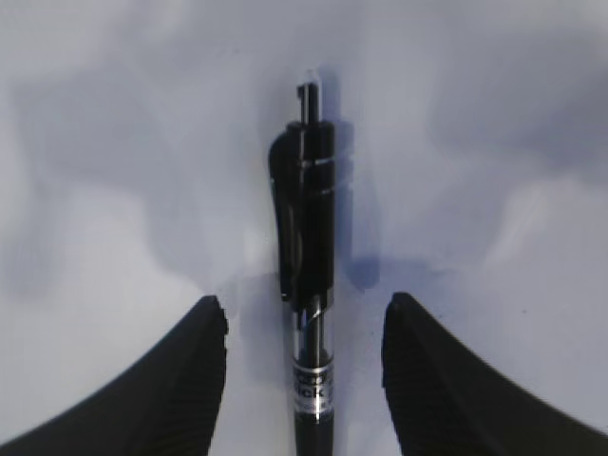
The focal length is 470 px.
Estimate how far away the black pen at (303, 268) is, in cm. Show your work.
Real span ≈ 1.4 cm
Endpoints: (279, 268), (333, 268)
Span in pixels = 333 − 279 = 54 px
Depth = focal length × real span / span in pixels = 470 × 1.4 / 54 = 12.2 cm
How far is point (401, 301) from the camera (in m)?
0.11
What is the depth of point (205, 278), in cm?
13.1
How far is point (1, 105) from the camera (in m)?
0.12
